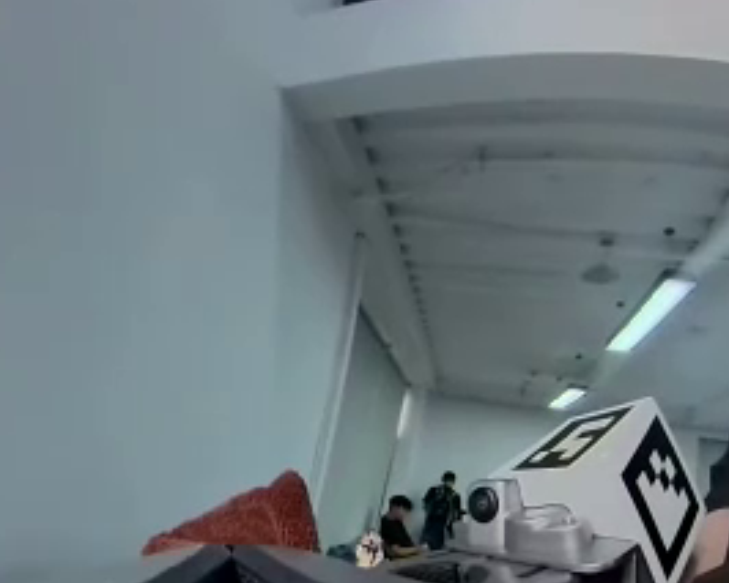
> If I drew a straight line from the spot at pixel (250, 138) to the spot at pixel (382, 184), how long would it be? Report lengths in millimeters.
About 1082 millimeters apart.
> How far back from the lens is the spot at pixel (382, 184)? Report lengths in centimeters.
It's about 226.0 centimeters away.
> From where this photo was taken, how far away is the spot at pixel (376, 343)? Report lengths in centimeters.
Depth: 354.2 centimeters.
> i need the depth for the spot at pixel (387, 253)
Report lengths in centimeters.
Approximately 258.5 centimeters.
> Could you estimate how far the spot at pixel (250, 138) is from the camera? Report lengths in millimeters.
I'd estimate 1277 millimeters.
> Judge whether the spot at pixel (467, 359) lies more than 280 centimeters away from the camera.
Yes
